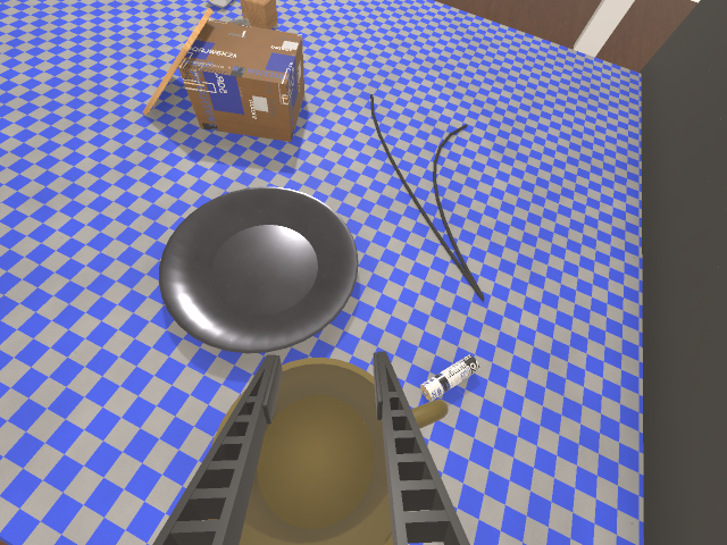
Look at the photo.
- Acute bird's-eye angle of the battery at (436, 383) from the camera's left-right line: 30 deg
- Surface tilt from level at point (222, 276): 0 deg
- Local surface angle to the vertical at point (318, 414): 90 deg
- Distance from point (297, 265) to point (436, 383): 0.157 metres
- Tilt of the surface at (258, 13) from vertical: 1 deg
